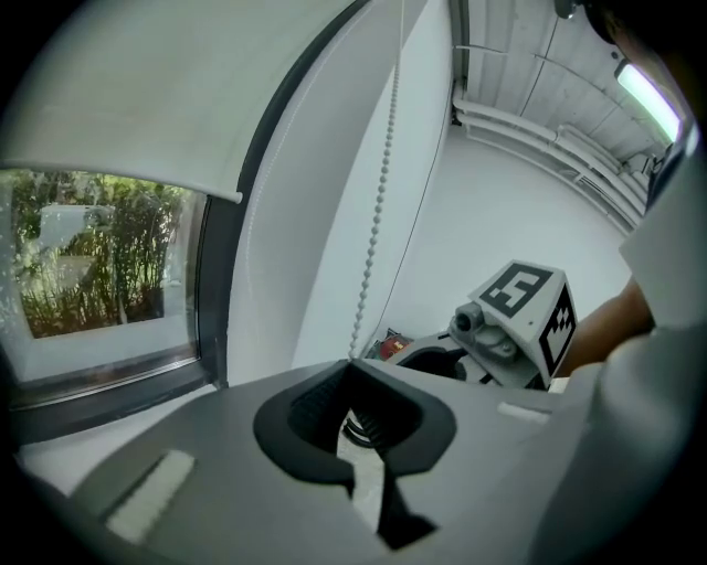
<question>Could you figure out which of the spot at pixel (206, 366) and the spot at pixel (333, 320) is farther away?</question>
<answer>the spot at pixel (206, 366)</answer>
<question>How far does the spot at pixel (407, 155) sit from the spot at pixel (230, 381)? I need it in cm.</question>
<answer>It comes to 88.4 centimeters.</answer>
<question>In this picture, how far from the camera is the spot at pixel (301, 362)? I need it in cm.</question>
<answer>Its depth is about 29.9 centimeters.</answer>
<question>is the camera less than 90 centimeters away from the spot at pixel (407, 155)
Return a boolean.</question>
<answer>true</answer>
<question>Where along the depth axis is the spot at pixel (230, 381), counting from the camera? I need it in cm.</question>
<answer>Maybe 42.5 centimeters.</answer>
